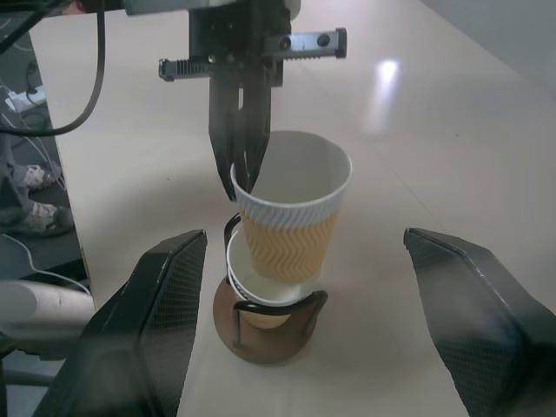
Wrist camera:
(1) How far is the spot at pixel (303, 393) from where the picture was taken? (in millimeters) Format: JSON
Solution: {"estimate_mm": 297}
(2) What depth does the camera see the spot at pixel (327, 337) at? (in millimeters) Format: JSON
Solution: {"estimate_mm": 323}
(3) Are the camera and the spot at pixel (124, 200) separated by more than 1000 millimetres? Format: JSON
Solution: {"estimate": false}
(4) Compute the depth of the spot at pixel (200, 27) in camera coordinates. (in millimeters) Format: JSON
Solution: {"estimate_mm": 177}
(5) If you measured from the camera, would the spot at pixel (240, 76) or the spot at pixel (434, 206) be closer? Format: JSON
Solution: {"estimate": "spot at pixel (240, 76)"}
(6) Length of the straight line joining the spot at pixel (240, 76) and the spot at pixel (434, 206)? (in millimeters) Format: JSON
Solution: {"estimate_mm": 344}
